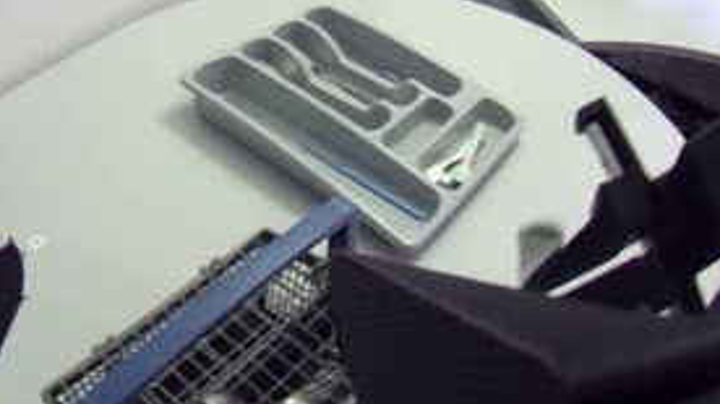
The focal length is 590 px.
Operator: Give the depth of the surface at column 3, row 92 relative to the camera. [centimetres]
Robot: 72.8 centimetres.
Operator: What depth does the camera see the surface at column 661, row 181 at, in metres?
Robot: 0.272 metres.
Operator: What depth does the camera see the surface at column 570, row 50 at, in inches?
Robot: 37.9 inches.
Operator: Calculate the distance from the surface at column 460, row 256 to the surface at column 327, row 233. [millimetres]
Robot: 303 millimetres.
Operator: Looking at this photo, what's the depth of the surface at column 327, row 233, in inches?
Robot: 14.0 inches.
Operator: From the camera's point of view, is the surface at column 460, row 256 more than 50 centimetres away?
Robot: Yes.
